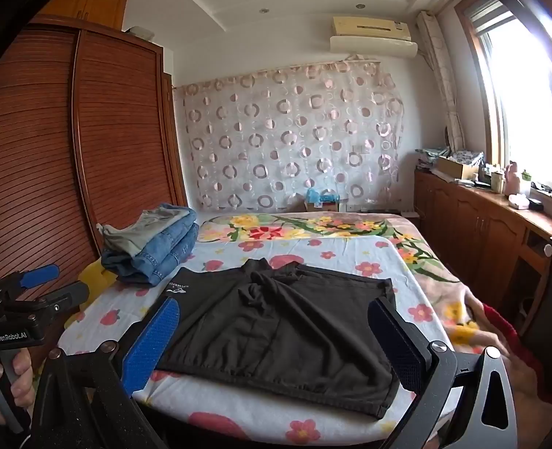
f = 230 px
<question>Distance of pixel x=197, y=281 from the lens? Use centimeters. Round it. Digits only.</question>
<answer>46</answer>
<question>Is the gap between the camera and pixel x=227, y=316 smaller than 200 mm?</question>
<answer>No</answer>
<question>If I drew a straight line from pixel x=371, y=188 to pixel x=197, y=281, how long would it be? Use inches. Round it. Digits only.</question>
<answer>81</answer>
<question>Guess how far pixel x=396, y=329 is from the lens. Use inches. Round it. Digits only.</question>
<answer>3</answer>
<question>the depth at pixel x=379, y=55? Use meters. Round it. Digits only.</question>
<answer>1.64</answer>
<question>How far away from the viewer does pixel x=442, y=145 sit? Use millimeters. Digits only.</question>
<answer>1806</answer>
